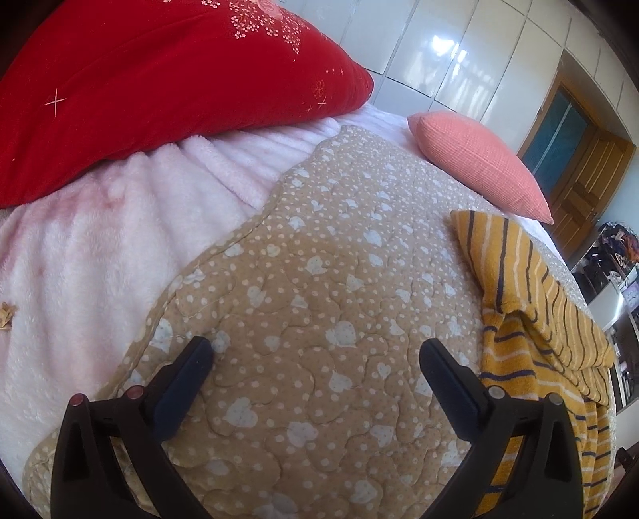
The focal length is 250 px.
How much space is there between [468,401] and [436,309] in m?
0.113

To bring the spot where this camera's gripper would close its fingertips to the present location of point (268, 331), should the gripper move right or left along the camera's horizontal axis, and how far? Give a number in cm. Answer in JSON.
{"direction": "left", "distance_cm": 2.3}

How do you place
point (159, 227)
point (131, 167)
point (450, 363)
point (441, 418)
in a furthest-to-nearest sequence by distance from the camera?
point (131, 167), point (159, 227), point (441, 418), point (450, 363)

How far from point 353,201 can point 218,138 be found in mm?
183

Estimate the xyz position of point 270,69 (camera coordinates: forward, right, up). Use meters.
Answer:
(0.204, -0.052, 0.220)

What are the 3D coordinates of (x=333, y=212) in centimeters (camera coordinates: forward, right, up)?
(19.8, 1.4, 4.5)

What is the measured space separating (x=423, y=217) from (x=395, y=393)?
8.35 inches

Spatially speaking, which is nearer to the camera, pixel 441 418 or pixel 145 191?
pixel 441 418

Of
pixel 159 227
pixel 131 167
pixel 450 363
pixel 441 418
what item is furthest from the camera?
pixel 131 167

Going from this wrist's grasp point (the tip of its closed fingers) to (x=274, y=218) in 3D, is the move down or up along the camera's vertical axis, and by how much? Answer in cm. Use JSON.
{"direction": "up", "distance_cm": 6.9}

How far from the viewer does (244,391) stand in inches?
3.60

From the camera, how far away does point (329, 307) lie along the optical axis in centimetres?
13.6

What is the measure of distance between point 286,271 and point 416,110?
2.089m

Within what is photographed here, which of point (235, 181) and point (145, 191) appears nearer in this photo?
point (145, 191)

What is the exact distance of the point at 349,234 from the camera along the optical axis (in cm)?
18.7

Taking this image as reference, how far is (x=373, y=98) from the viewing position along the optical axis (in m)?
1.635

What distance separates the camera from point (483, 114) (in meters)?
1.362

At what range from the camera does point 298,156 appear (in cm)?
27.0

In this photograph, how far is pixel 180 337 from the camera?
0.315 ft

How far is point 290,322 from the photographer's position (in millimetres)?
122

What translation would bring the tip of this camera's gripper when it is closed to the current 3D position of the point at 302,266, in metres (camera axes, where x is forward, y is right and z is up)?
(0.020, -0.008, 0.035)

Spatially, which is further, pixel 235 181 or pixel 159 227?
pixel 235 181

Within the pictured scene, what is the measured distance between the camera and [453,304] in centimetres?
17.7

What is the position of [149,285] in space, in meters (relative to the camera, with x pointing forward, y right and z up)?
(0.108, -0.089, -0.010)

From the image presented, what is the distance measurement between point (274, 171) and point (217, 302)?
0.160 metres

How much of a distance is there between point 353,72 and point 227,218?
1.601 feet

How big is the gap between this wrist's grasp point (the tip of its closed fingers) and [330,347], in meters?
0.014
